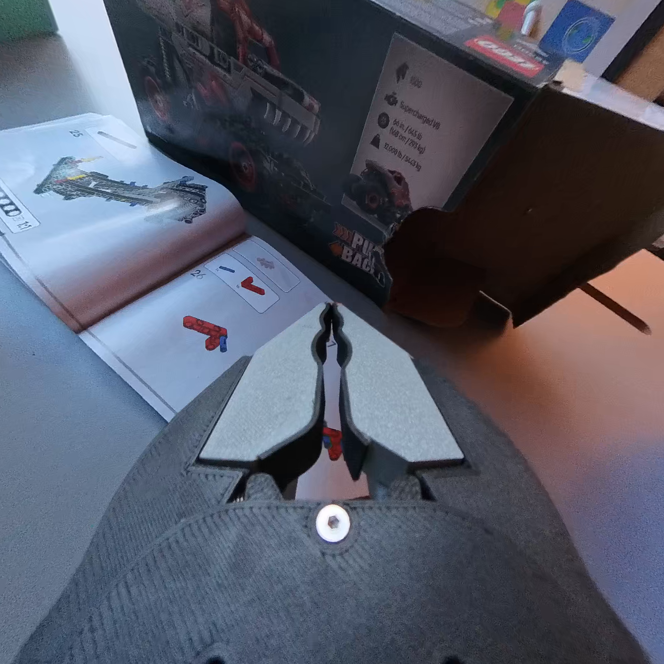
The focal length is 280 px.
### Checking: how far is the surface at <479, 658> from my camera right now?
about 1.4 in

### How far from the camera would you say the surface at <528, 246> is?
about 7.7 in

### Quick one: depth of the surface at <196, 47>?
about 6.3 in

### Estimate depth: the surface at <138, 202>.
about 7.2 in

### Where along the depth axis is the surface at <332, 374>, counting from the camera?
about 7.0 in

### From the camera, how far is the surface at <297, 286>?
about 8.0 in

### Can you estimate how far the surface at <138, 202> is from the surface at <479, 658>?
about 9.6 in

